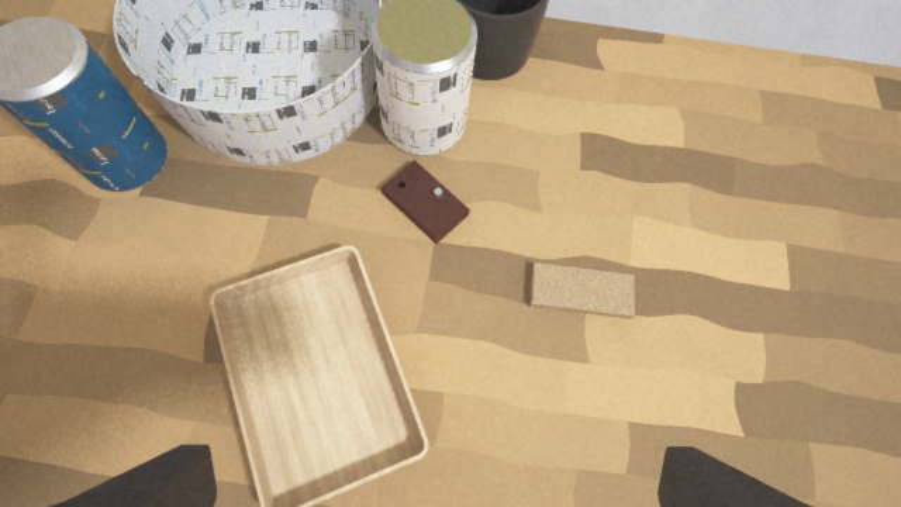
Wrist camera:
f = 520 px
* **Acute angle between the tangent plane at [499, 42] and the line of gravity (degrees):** 2
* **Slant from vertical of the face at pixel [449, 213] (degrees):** 89
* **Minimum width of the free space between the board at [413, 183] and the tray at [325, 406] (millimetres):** 53
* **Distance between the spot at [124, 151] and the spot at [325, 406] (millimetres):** 239
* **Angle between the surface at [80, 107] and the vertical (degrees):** 0
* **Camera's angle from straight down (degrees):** 22
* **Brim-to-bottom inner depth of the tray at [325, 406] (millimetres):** 22
